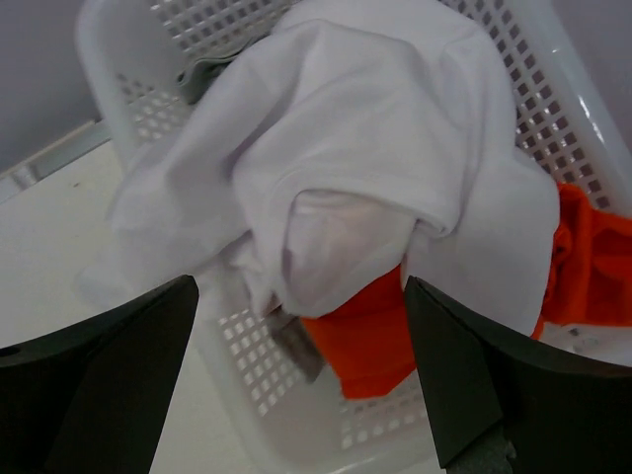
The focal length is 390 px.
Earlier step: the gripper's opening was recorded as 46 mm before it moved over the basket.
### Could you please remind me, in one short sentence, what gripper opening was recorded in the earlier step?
The recorded gripper opening was 46 mm.

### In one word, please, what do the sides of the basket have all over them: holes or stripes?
Holes

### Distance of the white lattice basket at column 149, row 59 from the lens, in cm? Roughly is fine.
28 centimetres.

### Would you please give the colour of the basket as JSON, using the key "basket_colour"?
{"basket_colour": "white"}

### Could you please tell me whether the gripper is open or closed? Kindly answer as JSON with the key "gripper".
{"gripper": "open"}

